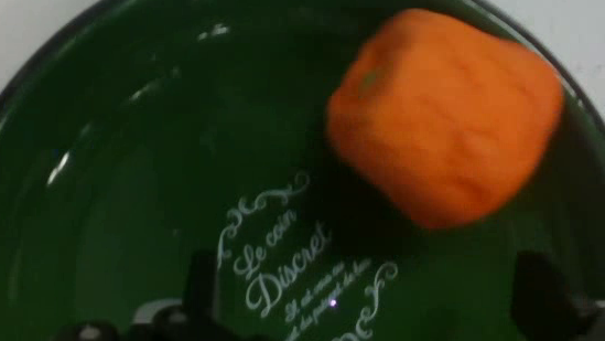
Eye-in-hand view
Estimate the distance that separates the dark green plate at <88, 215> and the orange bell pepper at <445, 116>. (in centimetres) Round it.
Roughly 13 centimetres.
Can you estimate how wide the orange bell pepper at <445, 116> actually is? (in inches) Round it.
It measures about 2 inches.
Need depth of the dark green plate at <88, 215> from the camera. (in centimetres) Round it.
About 23 centimetres from the camera.
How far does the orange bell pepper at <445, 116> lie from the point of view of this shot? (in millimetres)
Depth: 178 millimetres.
